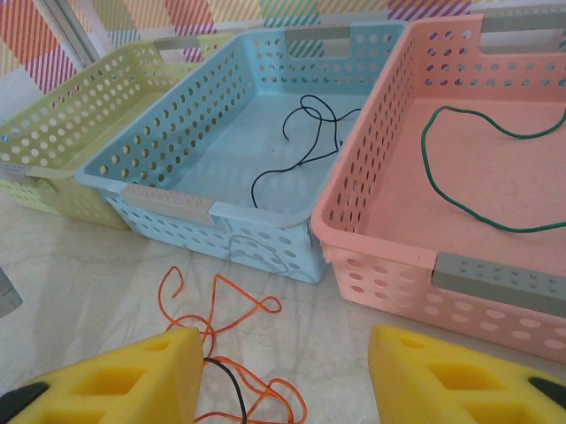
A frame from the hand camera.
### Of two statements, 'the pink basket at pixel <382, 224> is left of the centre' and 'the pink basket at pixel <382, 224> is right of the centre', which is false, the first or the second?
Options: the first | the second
the first

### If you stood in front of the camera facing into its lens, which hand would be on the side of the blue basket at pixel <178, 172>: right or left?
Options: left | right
right

